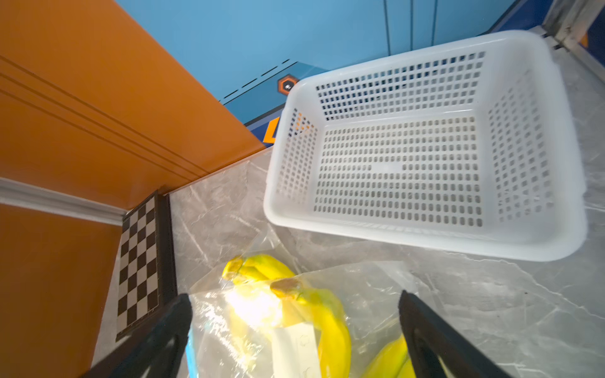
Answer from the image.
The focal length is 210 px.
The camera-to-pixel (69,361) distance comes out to 0.550 m.
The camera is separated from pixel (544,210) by 0.210 m.
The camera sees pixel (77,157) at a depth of 0.508 m.
